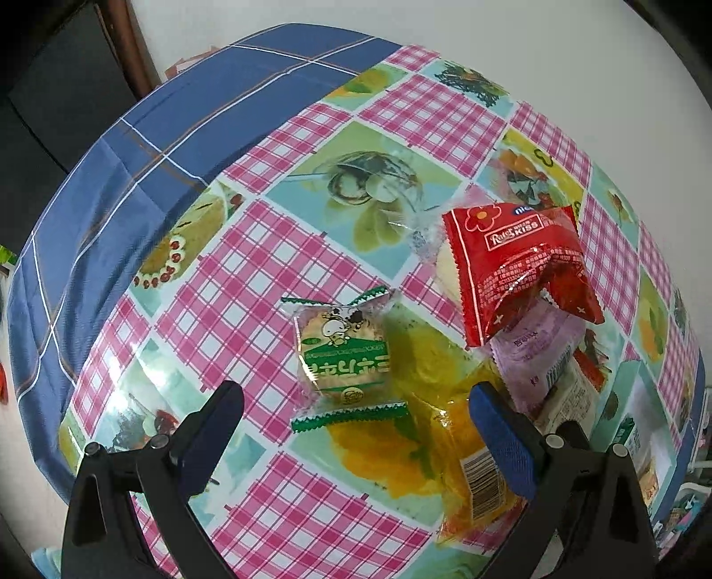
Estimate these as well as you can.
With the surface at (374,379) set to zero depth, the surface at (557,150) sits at 7.7 centimetres.
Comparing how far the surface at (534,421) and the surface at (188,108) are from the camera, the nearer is the surface at (534,421).
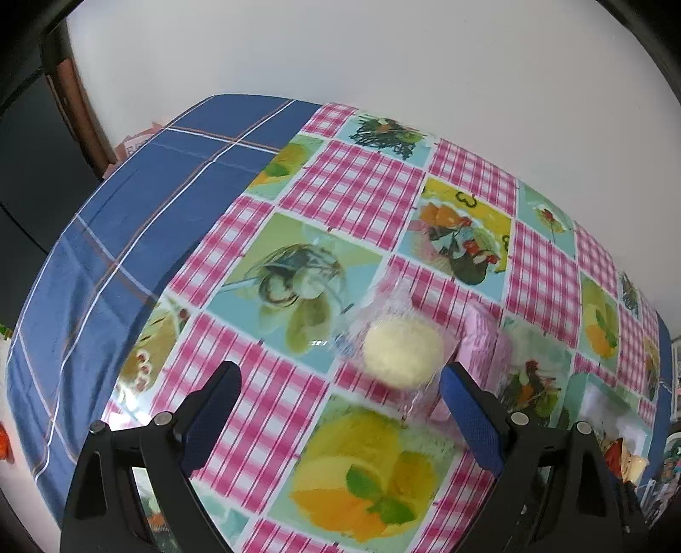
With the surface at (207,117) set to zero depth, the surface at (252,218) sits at -9.6 centimetres.
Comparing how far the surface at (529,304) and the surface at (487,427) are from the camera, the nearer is the surface at (487,427).
